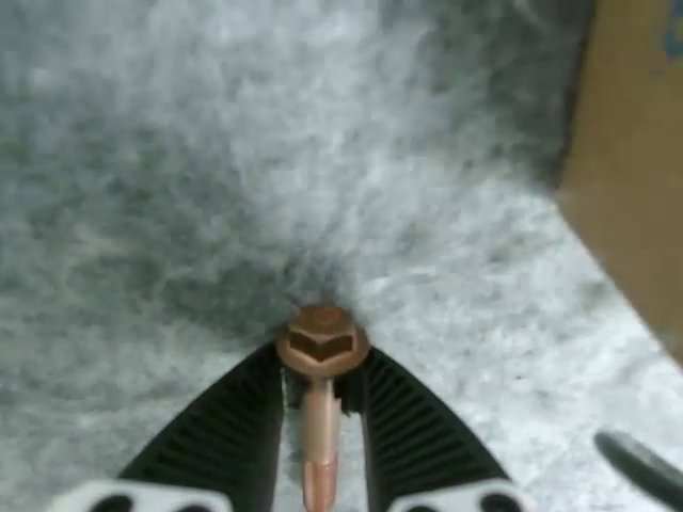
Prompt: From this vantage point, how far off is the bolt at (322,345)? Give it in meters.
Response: Close to 0.101 m.

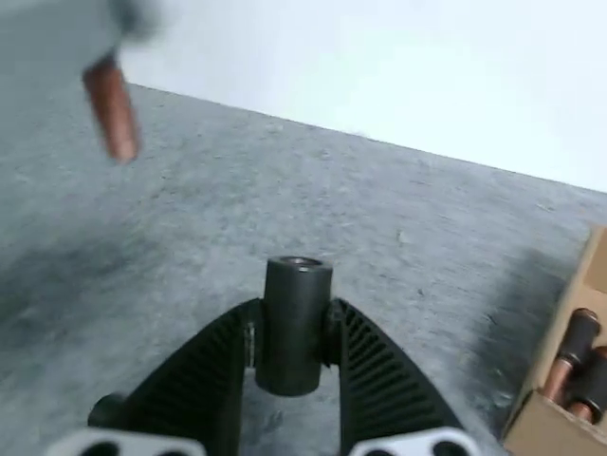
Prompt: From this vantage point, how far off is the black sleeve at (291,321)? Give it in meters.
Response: Close to 0.116 m.

